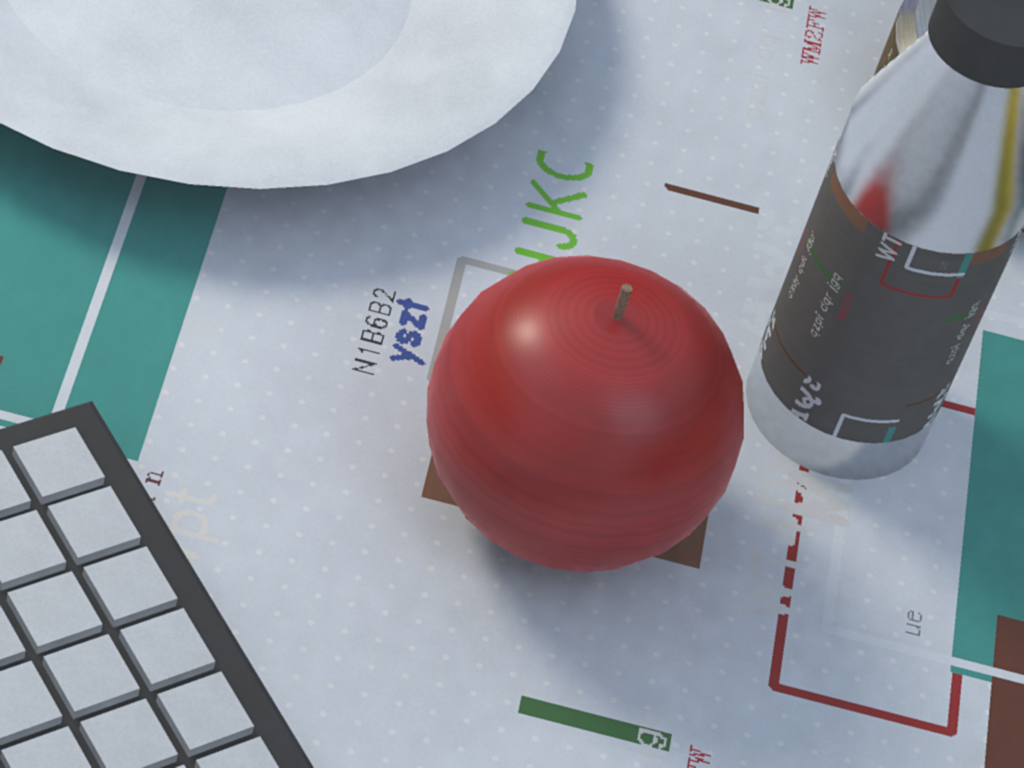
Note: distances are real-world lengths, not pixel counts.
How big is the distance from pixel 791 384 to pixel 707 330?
0.188 ft

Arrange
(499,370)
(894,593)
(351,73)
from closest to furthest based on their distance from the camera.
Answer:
(499,370) → (894,593) → (351,73)

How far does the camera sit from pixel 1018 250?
35.15 inches

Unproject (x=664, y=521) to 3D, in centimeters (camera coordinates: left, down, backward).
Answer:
(-3.6, 3.2, -75.4)

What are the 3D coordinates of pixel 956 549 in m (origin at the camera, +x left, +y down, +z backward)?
(-0.112, 0.042, -0.818)

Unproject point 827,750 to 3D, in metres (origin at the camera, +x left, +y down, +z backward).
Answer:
(-0.075, 0.087, -0.770)

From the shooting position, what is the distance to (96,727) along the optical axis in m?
0.71

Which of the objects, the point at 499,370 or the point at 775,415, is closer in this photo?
the point at 499,370

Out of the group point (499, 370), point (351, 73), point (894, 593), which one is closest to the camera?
point (499, 370)

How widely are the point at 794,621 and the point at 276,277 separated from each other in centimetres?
16.0

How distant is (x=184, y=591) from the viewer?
0.74 meters

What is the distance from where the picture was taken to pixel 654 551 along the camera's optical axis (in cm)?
76.6

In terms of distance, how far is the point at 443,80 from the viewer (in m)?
0.87

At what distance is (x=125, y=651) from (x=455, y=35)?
0.767 feet

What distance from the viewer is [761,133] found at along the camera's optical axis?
2.963ft

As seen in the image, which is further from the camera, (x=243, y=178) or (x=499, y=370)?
(x=243, y=178)

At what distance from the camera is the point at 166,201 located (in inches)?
33.17

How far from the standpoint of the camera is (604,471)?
0.74 meters

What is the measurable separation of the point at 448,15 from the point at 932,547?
20.6 centimetres

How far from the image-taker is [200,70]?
0.87 m

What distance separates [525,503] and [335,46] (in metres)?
0.19

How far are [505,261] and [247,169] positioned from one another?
2.89 inches
